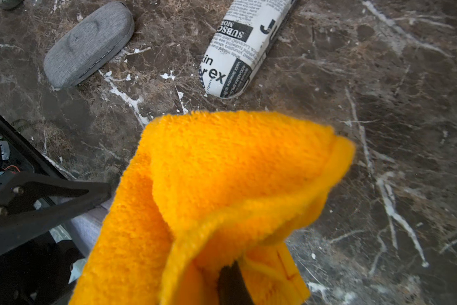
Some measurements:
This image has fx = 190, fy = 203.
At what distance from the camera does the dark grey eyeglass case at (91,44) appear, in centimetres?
Around 26.5 centimetres
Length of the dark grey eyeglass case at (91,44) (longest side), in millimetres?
Around 161 millimetres
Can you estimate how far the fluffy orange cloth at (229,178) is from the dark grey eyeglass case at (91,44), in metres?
Around 0.295 metres
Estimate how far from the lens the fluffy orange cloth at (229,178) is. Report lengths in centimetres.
Around 7.0 centimetres
